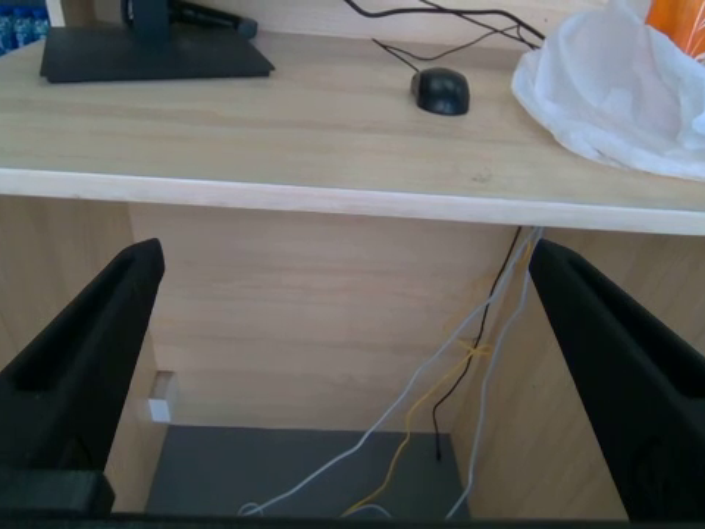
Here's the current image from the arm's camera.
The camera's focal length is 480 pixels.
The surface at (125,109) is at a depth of 39.8 cm.
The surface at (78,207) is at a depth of 63.5 cm.
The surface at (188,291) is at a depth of 94.2 cm.
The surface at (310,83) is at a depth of 51.0 cm.
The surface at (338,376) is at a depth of 111.6 cm.
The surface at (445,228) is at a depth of 90.1 cm.
